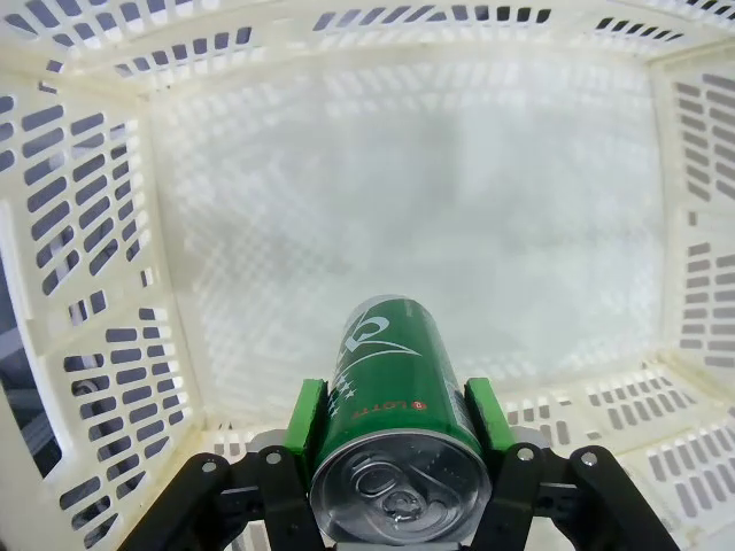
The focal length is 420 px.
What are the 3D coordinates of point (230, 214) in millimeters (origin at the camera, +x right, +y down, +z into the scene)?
(-84, -42, 245)

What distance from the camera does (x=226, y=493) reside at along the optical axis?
89 millimetres

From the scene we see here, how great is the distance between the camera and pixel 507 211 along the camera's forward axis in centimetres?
24.8

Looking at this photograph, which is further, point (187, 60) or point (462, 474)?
point (187, 60)

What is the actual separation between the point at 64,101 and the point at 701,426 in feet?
1.274

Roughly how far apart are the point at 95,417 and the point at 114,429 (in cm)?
1.6

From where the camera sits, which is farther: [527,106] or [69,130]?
[527,106]

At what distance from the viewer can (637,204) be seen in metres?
0.246

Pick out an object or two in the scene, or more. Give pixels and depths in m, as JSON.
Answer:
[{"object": "Shopping basket", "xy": [105, 230], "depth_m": 0.184}, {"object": "green can", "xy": [391, 367], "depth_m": 0.130}]

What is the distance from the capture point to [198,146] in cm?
23.4

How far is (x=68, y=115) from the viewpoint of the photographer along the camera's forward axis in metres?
0.149

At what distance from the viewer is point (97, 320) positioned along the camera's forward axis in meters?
0.171

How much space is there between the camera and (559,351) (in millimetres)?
269

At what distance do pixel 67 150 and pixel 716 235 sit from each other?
0.370 meters

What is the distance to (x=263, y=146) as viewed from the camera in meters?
0.236

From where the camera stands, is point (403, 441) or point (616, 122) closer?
point (403, 441)

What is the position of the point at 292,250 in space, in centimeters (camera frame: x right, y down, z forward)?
(-4.5, -2.0, 25.1)

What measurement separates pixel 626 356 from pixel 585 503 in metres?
0.238
